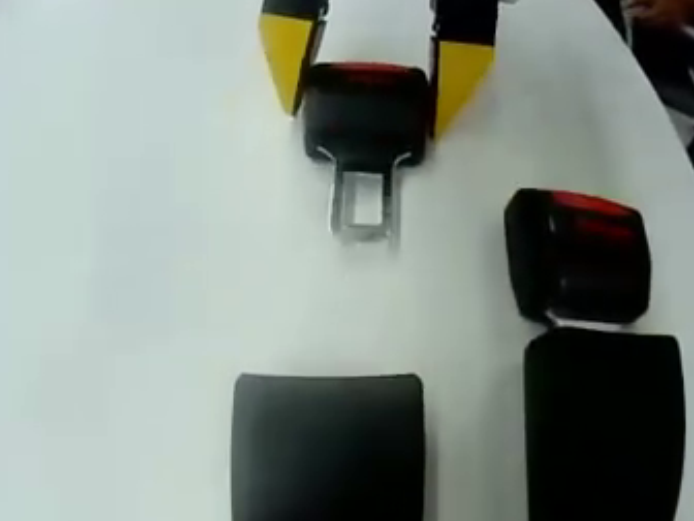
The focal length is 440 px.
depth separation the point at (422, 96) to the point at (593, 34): 8.6 centimetres.
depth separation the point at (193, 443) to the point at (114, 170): 5.5 centimetres.
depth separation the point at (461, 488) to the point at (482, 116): 7.6 centimetres.
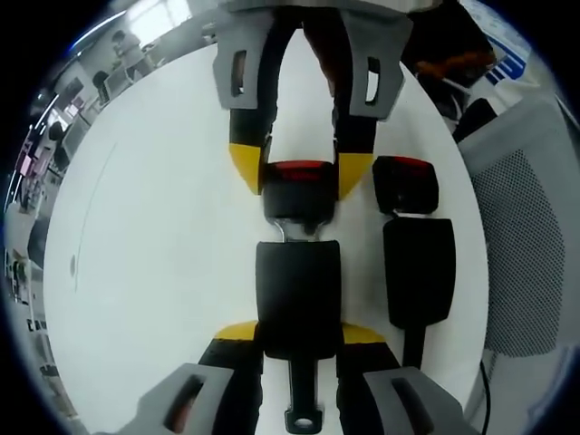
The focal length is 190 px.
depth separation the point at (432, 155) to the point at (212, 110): 3.0 centimetres.
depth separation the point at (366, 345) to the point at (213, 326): 4.8 centimetres.
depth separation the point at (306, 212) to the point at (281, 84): 6.9 centimetres.
